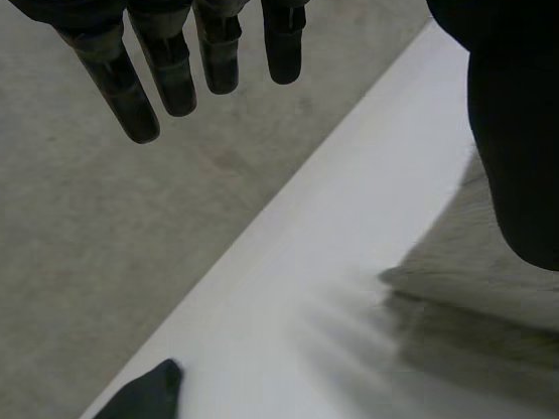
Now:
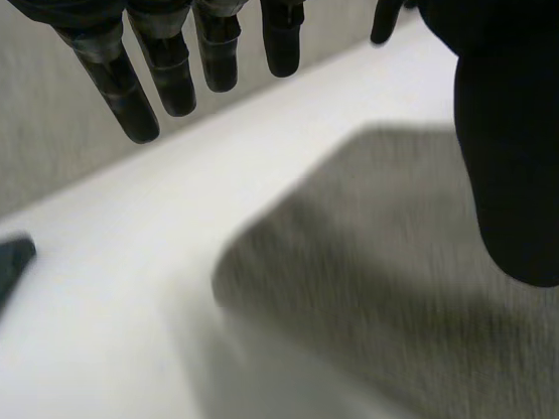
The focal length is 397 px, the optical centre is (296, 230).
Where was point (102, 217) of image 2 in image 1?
[225, 318]
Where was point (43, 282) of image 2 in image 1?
[200, 399]
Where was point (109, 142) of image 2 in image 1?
[204, 245]
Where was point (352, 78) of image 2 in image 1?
[400, 98]
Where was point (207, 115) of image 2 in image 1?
[278, 186]
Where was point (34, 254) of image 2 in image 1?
[183, 375]
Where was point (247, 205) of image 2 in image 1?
[358, 265]
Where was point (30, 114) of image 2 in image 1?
[135, 247]
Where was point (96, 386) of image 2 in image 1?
out of view
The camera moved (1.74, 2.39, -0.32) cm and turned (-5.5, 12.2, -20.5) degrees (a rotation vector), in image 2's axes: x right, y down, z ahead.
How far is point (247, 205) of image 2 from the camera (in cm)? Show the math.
Match in image 1: (358, 265)
Lens distortion: small
Without the rotation = (358, 265) rotated by (5.5, -12.2, 20.5) degrees = (265, 232)
Disparity in y = 232 − 205 = 27 px
Pixels from centre = 232 − 230 = 2 px
Depth = (focal length × move down − pixels from centre × move ahead) / disparity = (397 × 2.39 − 2 × (-0.32)) / 27 = (948.83 − (-0.64)) / 27 = 949.47 / 27 = 35.2 cm
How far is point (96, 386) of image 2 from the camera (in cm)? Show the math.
Match in image 1: out of view, so can't triangulate
Depth ≈ 23.2 cm
